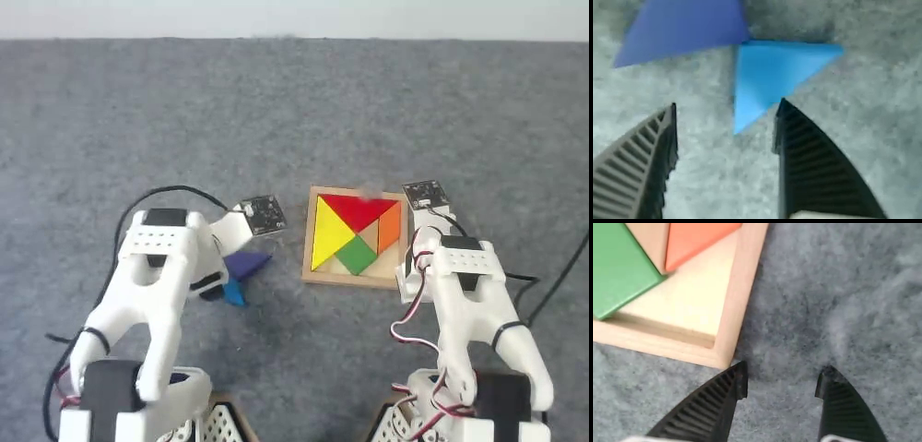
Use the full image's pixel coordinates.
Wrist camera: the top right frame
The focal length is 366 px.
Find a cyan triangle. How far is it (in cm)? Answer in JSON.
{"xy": [772, 70], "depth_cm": 13.0}
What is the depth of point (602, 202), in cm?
8.5
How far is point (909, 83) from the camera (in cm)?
13.6
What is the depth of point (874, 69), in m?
0.135
